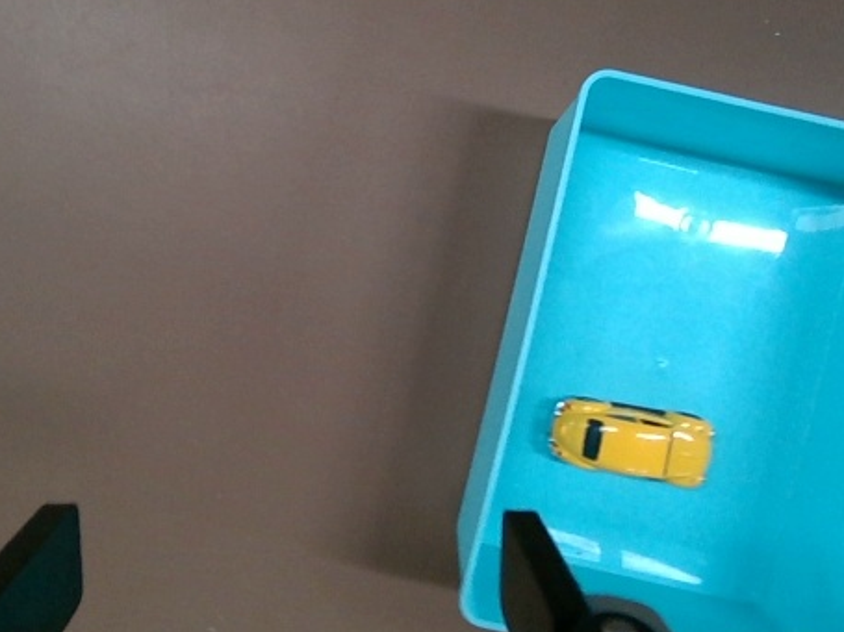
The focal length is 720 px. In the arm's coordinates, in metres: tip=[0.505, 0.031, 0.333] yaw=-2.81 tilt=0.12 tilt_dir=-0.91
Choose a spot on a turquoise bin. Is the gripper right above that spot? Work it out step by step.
Turquoise bin: at (724, 269)
Going straight down, the gripper lands at: (344, 350)
Offset right in the image: about 0.264 m
Offset up in the image: about 0.053 m
Image right, in the arm's axes = (cos(yaw), sin(yaw)) = (cos(-2.81), sin(-2.81)) = (-0.946, -0.326)
Image up, in the arm's axes = (-sin(yaw), cos(yaw)) = (0.326, -0.946)
Move = offset right * image right + offset up * image up = 0.264 * (-0.946, -0.326) + 0.053 * (0.326, -0.946) = (-0.232, -0.136) m
Goal = tip + move = (0.505, 0.031) + (-0.232, -0.136) = (0.273, -0.105) m
Length of the move = sqrt((-0.232)^2 + (-0.136)^2) = 0.269 m
Lined up (within 0.02 m)? 0.269 >= 0.02, so no
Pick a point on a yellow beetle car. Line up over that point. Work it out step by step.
Yellow beetle car: at (622, 438)
Going straight down, the gripper lands at: (344, 350)
Offset right in the image: about 0.183 m
Offset up in the image: about -0.057 m
Image right, in the arm's axes = (cos(yaw), sin(yaw)) = (cos(-2.81), sin(-2.81)) = (-0.946, -0.326)
Image up, in the arm's axes = (-sin(yaw), cos(yaw)) = (0.326, -0.946)
Move = offset right * image right + offset up * image up = 0.183 * (-0.946, -0.326) + (-0.057) * (0.326, -0.946) = (-0.192, -0.006) m
Goal = tip + move = (0.505, 0.031) + (-0.192, -0.006) = (0.313, 0.025) m
Length of the move = sqrt((-0.192)^2 + (-0.006)^2) = 0.192 m
Lined up already (within 0.02 m)? 0.192 >= 0.02, so no
